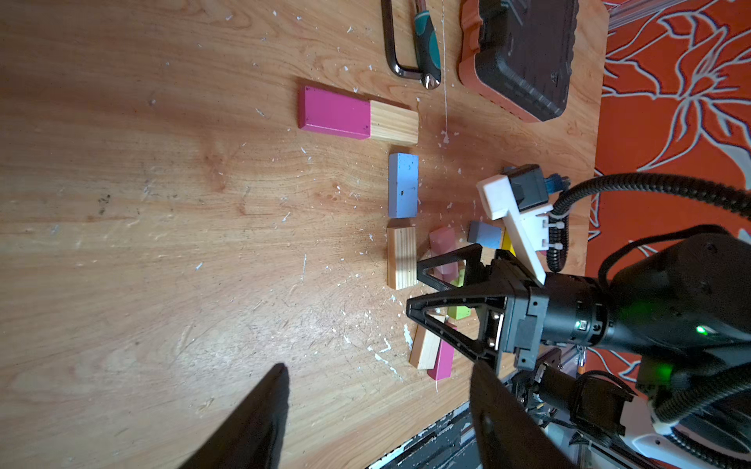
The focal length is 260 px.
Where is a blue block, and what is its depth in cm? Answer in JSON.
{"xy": [403, 185], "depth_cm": 26.2}
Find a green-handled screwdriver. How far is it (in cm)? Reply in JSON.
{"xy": [426, 44], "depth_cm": 26.0}
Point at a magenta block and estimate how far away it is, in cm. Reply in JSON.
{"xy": [333, 115], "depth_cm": 21.2}
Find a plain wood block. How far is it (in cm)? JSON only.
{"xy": [393, 123], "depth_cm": 24.9}
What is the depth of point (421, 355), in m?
0.298
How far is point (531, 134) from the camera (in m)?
0.436
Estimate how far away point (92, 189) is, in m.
0.145
